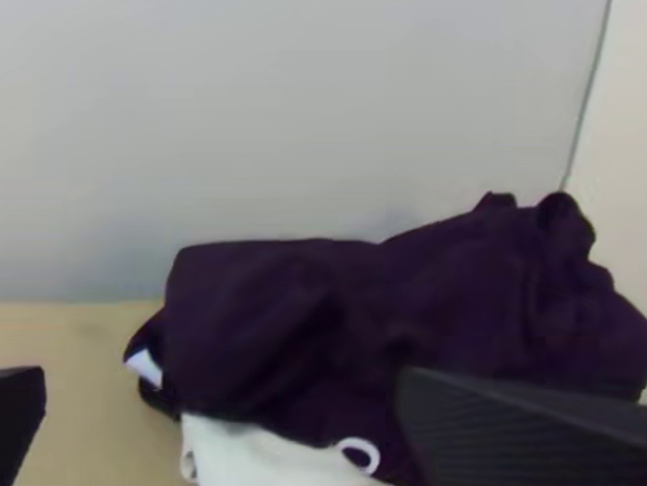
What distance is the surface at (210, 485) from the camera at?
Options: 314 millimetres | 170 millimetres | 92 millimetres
314 millimetres
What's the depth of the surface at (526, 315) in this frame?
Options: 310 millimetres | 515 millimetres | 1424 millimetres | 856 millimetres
310 millimetres
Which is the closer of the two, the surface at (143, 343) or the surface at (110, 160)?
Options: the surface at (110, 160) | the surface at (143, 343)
the surface at (143, 343)
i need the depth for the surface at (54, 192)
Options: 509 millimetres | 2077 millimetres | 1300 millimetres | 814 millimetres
509 millimetres
